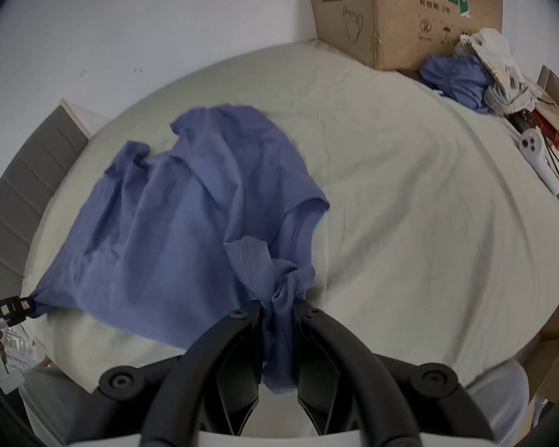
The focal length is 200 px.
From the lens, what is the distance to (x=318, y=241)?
178 millimetres

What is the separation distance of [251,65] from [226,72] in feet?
0.312

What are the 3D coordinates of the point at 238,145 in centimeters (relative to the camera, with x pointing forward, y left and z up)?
(24.6, 5.4, 10.3)

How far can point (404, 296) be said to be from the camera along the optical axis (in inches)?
5.36

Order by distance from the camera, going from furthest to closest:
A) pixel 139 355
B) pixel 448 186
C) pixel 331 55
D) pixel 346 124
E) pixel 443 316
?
pixel 331 55
pixel 346 124
pixel 448 186
pixel 139 355
pixel 443 316

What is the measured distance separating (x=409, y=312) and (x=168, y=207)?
27.0 centimetres

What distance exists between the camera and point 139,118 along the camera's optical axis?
0.541 m

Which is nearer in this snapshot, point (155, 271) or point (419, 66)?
point (155, 271)

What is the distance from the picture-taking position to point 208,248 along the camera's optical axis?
18.0 cm

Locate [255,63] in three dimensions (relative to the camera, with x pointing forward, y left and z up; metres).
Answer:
(0.539, 0.085, 0.550)

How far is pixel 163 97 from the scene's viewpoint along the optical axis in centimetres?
60.1

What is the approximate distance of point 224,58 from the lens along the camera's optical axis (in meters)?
0.739

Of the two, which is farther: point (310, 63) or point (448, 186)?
point (310, 63)

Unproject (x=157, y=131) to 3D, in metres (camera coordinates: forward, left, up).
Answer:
(0.402, 0.305, 0.226)

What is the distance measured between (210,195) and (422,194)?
0.759 feet

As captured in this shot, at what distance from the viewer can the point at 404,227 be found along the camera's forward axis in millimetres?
165

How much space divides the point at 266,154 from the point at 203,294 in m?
0.169

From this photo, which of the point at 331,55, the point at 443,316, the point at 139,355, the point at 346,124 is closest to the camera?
the point at 443,316

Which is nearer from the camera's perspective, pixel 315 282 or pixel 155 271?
pixel 315 282

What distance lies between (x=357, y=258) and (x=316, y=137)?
0.174m

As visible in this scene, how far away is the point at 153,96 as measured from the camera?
70.1cm

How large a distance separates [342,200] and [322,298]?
0.098 metres

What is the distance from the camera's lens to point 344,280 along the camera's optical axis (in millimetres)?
156
